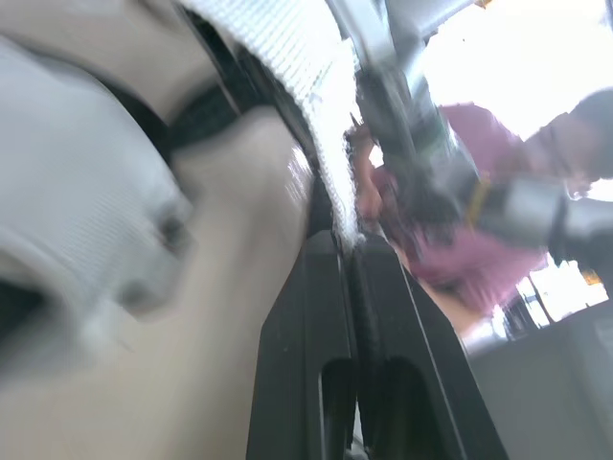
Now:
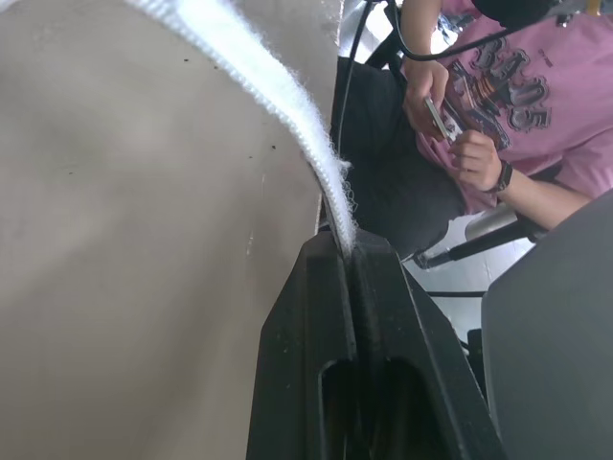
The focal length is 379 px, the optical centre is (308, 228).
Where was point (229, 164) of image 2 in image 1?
[223, 314]
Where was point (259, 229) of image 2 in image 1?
[237, 365]
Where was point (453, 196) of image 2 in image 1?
hidden
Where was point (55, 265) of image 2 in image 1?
[122, 401]
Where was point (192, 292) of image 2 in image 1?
[195, 416]
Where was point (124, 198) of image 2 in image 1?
[161, 348]
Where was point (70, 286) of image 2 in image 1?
[130, 415]
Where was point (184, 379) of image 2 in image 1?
out of view
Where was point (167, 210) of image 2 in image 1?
[185, 355]
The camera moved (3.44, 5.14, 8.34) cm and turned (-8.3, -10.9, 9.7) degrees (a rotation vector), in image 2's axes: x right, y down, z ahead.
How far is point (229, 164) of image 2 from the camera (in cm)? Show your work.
Match in image 1: (223, 314)
Lens distortion: small
With the camera's turn undone = (223, 314) rotated by (8.3, 10.9, -9.7) degrees = (308, 263)
Shift in y = 263 - 164 = 99 px
Pixels from centre = 263 - 228 = 35 px
Depth = (focal length · move down - pixels from centre · move ahead) / shift = (379 · 5.14 - 35 · 8.34) / 99 = (1948.06 - 291.9) / 99 = 1656.16 / 99 = 16.7 cm
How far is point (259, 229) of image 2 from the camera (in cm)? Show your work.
Match in image 1: (237, 365)
Lens distortion: small
With the camera's turn undone = (237, 365) rotated by (8.3, 10.9, -9.7) degrees = (329, 308)
Shift in y = 308 - 229 = 79 px
Pixels from centre = 308 - 228 = 80 px
Depth = (focal length · move down - pixels from centre · move ahead) / shift = (379 · 5.14 - 80 · 8.34) / 79 = (1948.06 - 667.2) / 79 = 1280.86 / 79 = 16.2 cm
